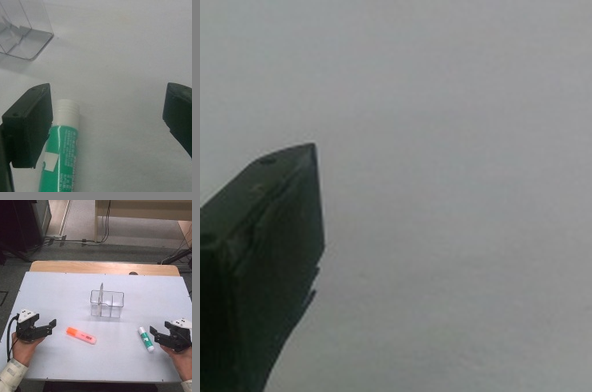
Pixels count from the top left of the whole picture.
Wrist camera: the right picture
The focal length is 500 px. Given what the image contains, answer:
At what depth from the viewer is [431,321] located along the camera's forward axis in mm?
155

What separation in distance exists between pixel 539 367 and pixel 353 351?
55 mm

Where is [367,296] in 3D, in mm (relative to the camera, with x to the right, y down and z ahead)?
(-8, 31, 159)

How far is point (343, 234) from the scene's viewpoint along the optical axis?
0.170m

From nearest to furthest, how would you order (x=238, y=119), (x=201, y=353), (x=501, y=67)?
(x=201, y=353)
(x=238, y=119)
(x=501, y=67)

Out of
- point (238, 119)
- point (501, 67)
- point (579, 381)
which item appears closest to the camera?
point (579, 381)

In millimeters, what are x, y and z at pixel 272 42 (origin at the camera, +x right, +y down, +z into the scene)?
(-51, -65, 216)

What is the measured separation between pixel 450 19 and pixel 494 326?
0.146 metres

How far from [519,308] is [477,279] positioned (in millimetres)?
16

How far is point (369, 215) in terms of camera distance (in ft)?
0.570

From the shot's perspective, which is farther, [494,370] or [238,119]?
[238,119]

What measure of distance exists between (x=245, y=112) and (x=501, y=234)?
10.6 cm

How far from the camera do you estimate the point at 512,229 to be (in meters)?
0.173

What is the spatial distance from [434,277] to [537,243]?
39 mm

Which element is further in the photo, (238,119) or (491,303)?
(238,119)

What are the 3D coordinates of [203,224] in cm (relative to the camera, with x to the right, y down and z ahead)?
(-2.6, 0.4, 7.4)

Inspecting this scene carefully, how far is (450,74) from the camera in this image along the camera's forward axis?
21.2cm

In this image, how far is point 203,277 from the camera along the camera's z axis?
0.226 ft

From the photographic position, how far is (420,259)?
166 mm

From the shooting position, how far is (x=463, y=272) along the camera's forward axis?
164 millimetres

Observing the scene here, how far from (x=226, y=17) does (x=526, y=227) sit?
0.515 ft

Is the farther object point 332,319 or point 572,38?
point 572,38

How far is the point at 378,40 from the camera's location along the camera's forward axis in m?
0.221
